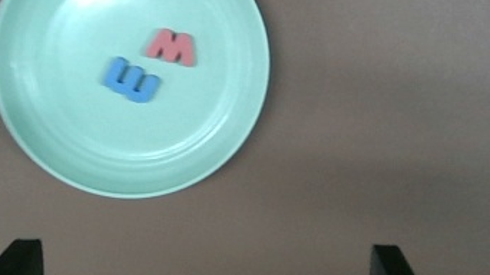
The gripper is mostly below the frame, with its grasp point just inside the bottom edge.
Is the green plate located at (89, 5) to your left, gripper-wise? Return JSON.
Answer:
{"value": true}
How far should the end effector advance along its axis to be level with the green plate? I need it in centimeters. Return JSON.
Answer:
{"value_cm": 25.9}
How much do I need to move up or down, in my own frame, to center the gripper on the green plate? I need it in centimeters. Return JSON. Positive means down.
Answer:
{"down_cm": -8.2}
